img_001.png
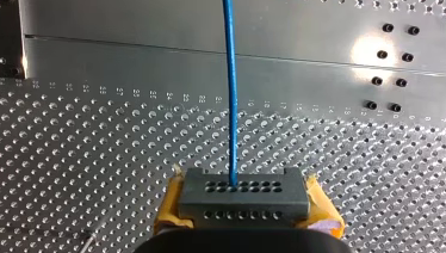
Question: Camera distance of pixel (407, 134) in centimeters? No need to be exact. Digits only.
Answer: 44

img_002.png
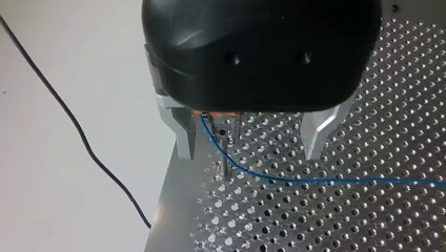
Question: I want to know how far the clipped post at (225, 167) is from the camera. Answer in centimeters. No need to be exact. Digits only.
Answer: 38

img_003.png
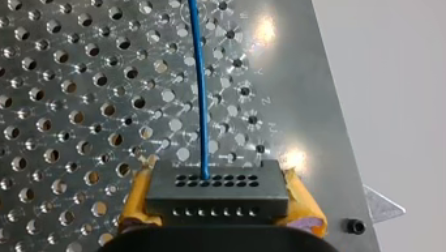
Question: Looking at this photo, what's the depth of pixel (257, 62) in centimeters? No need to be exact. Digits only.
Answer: 27

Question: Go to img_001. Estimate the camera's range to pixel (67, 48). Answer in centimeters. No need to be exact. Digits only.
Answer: 43

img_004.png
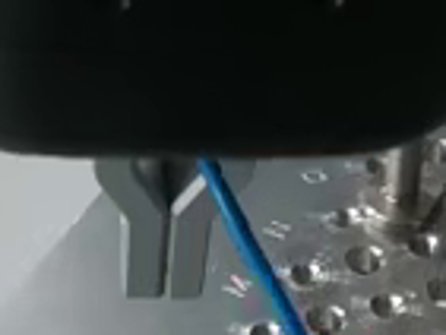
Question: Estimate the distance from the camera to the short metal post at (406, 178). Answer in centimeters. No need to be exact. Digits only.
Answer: 23

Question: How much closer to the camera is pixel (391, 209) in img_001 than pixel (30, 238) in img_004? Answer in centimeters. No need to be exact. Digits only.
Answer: 64

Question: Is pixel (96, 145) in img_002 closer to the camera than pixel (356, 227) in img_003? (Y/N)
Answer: N

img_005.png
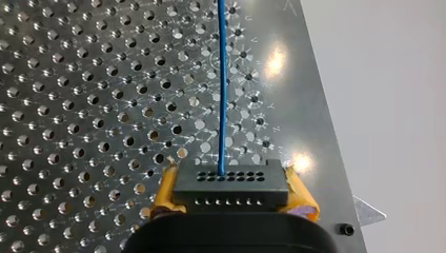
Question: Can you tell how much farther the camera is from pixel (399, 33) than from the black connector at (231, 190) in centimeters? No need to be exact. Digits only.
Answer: 19

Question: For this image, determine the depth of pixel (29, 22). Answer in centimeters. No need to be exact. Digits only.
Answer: 26

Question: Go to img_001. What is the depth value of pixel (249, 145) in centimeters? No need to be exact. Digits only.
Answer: 45

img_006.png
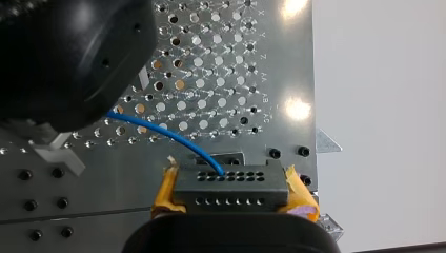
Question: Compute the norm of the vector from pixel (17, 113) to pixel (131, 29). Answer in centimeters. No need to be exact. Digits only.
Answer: 5

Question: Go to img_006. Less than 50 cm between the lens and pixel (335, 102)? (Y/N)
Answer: Y

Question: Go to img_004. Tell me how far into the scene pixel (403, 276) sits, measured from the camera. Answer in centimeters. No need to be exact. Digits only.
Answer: 23

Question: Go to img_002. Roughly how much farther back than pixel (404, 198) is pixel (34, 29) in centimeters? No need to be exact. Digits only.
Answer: 97

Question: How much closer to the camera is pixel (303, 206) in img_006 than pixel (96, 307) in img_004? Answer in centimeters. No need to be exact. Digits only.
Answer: 12

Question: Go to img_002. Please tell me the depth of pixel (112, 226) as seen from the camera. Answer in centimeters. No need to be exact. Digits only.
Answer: 105

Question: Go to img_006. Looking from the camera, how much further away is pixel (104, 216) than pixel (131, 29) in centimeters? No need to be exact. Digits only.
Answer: 21

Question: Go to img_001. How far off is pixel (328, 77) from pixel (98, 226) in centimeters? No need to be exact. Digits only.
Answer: 36

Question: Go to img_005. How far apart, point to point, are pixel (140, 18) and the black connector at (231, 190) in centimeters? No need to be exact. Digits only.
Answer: 21

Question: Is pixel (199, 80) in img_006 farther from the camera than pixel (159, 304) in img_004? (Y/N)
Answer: Y

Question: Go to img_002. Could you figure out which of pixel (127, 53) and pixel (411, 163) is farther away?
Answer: pixel (127, 53)

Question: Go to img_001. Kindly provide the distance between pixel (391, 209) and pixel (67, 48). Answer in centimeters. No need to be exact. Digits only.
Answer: 46

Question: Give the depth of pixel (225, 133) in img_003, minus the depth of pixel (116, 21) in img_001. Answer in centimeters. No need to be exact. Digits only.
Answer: -16

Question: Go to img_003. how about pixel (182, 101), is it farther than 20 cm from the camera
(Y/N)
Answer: Y

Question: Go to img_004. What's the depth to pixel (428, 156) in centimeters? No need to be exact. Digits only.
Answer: 26

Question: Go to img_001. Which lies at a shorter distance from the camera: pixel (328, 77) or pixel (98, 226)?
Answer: pixel (328, 77)

